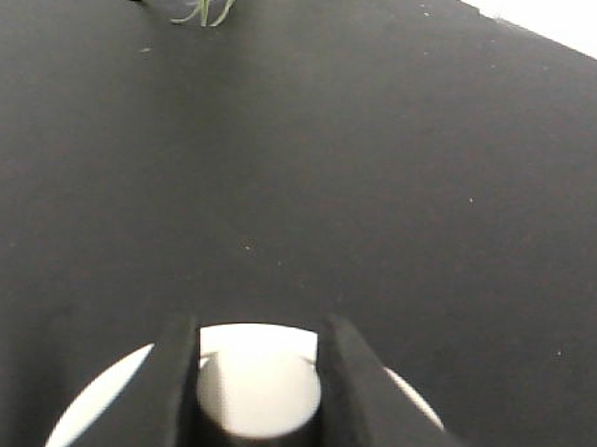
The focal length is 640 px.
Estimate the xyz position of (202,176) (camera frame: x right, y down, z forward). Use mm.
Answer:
(-87, -43, 582)

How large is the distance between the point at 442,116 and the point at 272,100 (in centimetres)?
18.3

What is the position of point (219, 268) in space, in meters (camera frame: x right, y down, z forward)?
(-0.060, 0.034, 0.487)

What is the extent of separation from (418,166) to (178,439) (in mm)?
565

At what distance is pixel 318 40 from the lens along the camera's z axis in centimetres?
84.6

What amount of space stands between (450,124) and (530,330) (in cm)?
28.7

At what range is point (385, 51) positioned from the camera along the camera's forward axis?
2.700 feet

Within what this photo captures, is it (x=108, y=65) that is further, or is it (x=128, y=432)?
(x=108, y=65)

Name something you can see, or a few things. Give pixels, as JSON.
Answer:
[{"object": "cream-white lid", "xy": [85, 409]}]

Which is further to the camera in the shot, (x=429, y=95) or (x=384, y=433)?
(x=429, y=95)

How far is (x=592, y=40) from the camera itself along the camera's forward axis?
2.757 ft

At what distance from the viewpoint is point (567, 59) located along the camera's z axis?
0.831 metres

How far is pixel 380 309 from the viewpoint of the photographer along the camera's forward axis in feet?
1.539

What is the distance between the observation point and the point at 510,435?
1.279 ft

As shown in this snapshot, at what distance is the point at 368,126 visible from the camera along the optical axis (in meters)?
0.674

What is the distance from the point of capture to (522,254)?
21.02 inches

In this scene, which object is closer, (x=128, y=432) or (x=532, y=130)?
(x=128, y=432)

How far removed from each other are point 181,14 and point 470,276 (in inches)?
23.36
